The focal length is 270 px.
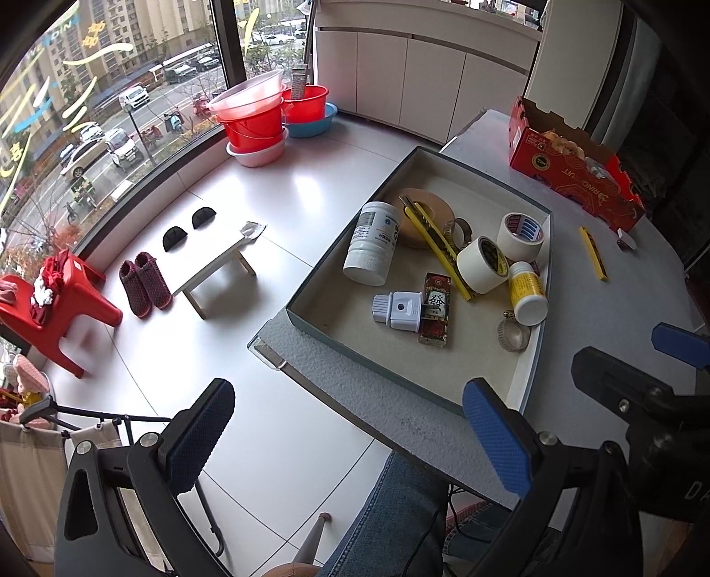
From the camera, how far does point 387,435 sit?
198mm

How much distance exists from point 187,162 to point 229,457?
132.6cm

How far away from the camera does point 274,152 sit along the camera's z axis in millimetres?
1169

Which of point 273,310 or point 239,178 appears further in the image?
point 239,178

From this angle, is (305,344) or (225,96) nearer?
(305,344)

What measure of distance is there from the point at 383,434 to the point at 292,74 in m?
1.62

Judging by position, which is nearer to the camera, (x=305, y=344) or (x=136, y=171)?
(x=305, y=344)

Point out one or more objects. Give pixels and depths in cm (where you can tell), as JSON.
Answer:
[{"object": "small white stool", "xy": [208, 259], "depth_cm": 70.8}, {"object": "red chair", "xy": [57, 306]}, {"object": "shallow grey tray", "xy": [337, 341]}]

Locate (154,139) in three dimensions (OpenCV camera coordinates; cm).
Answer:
(-99.4, -83.9, 94.4)

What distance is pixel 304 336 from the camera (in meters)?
0.23

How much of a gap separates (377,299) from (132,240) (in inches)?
54.91

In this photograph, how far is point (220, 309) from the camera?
0.85m

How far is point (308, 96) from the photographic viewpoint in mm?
1217

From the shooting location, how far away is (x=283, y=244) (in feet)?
3.18

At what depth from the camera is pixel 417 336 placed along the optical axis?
231 mm

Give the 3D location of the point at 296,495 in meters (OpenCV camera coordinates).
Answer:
(-0.142, 0.521, 0.598)

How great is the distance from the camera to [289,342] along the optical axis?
0.23 meters

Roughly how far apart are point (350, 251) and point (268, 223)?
89.3 centimetres
